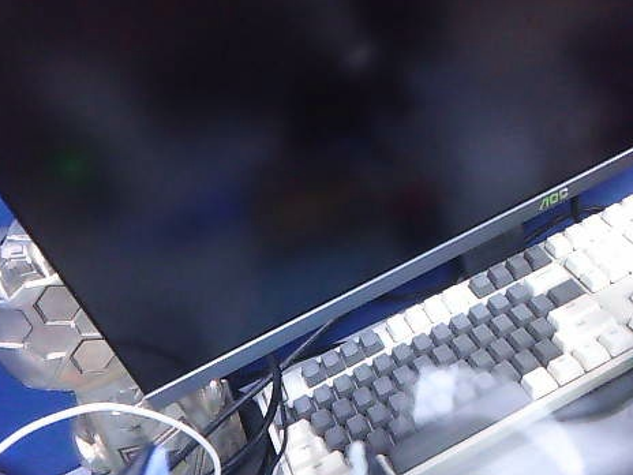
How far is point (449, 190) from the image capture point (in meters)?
0.395

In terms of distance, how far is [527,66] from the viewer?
364mm

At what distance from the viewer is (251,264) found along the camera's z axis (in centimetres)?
37.3

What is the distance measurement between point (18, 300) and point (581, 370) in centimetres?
40.8

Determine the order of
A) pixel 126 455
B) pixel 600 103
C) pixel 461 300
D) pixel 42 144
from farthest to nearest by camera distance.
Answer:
pixel 461 300, pixel 126 455, pixel 600 103, pixel 42 144

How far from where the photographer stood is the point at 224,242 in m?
0.358

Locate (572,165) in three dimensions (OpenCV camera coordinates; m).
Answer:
(0.174, -0.049, 0.421)

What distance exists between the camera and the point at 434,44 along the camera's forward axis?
335mm

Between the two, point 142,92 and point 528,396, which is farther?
point 528,396

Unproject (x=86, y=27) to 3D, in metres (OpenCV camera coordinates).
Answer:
(-0.102, -0.093, 0.272)

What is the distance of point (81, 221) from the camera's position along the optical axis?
1.055 feet

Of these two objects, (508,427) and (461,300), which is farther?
(461,300)

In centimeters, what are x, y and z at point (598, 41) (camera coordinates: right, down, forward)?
(17.1, -11.9, 37.2)

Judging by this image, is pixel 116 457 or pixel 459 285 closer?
pixel 116 457

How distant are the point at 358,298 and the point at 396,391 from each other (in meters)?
0.133

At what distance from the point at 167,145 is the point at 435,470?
1.039 ft

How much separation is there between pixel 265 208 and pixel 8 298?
18.4 cm

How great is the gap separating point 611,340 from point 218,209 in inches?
13.20

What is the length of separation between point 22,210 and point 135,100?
0.081 metres

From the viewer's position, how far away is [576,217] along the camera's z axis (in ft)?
1.941

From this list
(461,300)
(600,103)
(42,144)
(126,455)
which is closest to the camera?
(42,144)

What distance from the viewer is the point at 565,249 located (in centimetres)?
56.2

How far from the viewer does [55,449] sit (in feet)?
1.932
